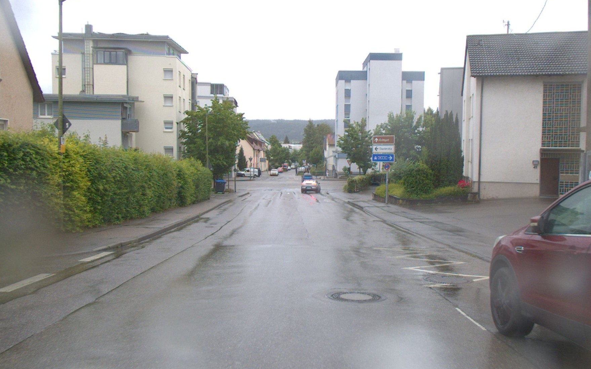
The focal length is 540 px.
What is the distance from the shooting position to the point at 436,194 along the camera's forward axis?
31180 millimetres

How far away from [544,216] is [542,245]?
254 mm

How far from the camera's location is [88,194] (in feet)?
52.9

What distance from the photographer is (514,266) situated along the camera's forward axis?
223 inches

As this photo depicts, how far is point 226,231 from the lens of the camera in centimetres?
1716

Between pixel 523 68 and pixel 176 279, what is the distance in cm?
2739

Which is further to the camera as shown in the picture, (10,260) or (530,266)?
(10,260)

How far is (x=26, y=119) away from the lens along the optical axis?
71.2 ft

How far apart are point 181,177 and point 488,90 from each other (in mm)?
17942

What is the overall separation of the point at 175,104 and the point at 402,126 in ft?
103

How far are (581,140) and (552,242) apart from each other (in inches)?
1130

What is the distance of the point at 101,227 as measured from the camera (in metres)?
17.4

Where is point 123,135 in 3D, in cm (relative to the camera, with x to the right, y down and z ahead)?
(-1739, -473, 5514)

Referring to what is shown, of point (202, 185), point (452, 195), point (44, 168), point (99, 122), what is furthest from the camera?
point (99, 122)

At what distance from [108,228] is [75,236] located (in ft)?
8.11

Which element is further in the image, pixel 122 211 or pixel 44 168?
pixel 122 211

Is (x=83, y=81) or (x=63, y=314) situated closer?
(x=63, y=314)

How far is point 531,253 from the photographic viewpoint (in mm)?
5196

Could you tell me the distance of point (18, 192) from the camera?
12.7m

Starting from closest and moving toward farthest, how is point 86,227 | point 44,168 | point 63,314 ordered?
1. point 63,314
2. point 44,168
3. point 86,227

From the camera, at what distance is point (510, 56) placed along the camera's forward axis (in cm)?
3219

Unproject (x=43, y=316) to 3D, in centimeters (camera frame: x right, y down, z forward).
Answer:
(-294, 146, 641)

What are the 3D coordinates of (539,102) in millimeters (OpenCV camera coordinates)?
(13758, -4426, 30324)
